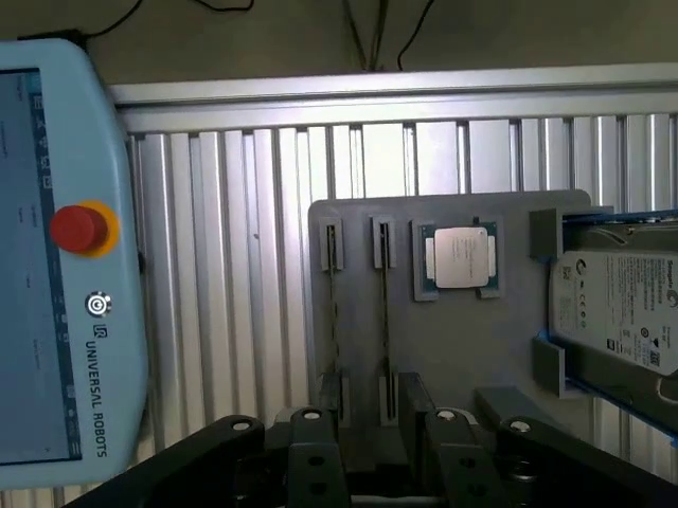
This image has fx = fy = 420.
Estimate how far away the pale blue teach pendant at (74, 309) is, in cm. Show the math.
Actual size ≈ 29.0 cm
Opposite edges: (74, 44), (74, 484)
Size in the image = 484 - 44 = 440 px
Depth = focal length · actual size / size in the image = 420 · 29.0 / 440 = 27.7 cm
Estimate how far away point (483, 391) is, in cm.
30.2
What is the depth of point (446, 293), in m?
0.305
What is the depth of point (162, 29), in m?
1.163
